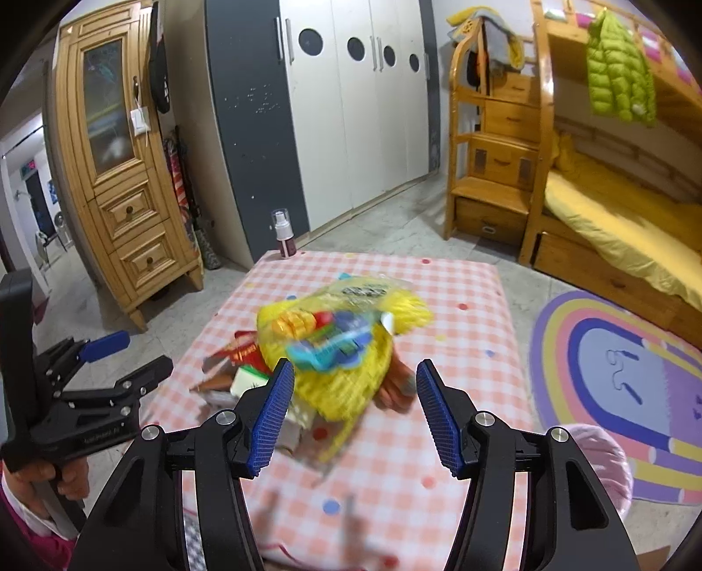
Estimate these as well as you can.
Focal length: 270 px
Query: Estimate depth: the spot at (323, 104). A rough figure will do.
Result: ~1.13 m
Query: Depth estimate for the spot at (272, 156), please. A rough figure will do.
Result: ~1.06 m
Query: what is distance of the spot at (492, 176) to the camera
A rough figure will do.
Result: ~1.30 m
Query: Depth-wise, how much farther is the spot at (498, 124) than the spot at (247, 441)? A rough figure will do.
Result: ~1.28 m
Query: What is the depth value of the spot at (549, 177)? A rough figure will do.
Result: ~1.09 m
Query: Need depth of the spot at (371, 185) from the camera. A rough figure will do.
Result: ~1.72 m
